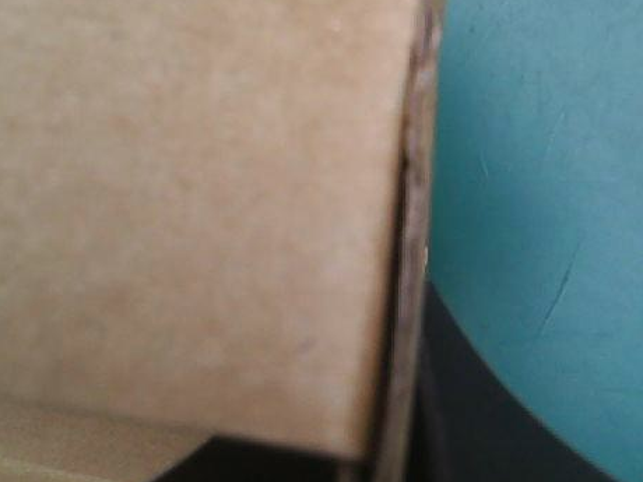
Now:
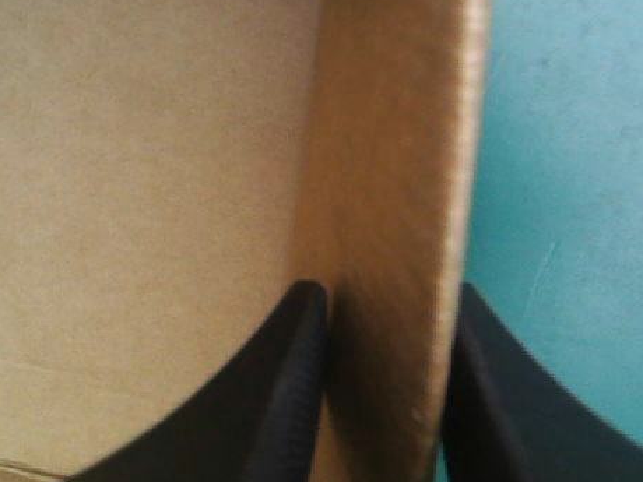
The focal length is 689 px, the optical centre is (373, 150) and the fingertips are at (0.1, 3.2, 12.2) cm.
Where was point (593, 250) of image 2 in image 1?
[592, 116]
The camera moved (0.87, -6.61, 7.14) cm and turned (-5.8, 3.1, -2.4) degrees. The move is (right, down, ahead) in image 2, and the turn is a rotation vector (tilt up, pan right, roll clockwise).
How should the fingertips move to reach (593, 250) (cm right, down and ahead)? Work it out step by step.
Same point in image 1: (592, 116)
Lens distortion: small
With the camera's turn undone = (592, 116) rotated by (5.8, -3.1, 2.4) degrees = (556, 55)
Disparity in y = 55 - 250 = -195 px
Pixels from centre = 55 - 150 = -95 px
Depth = (focal length * move down - pixels from centre * move ahead) / disparity = (689 * (-6.61) - (-95) * 7.14) / (-195) = (-4554.29 - (-678.3)) / (-195) = -3875.99 / (-195) = 19.9 cm
Right of the camera = (x - centre x) * depth / focal length = (593 - 373) * 19.9 / 689 = 6.4 cm
Down from the camera = (y - centre y) * depth / focal length = (250 - 150) * 19.9 / 689 = 2.9 cm
Offset = (right, down, depth) - fingertips = (6.4, 2.9, 19.9) - (0.1, 3.2, 12.2) = (6.3, -0.3, 7.7) cm
Between the fingers? no
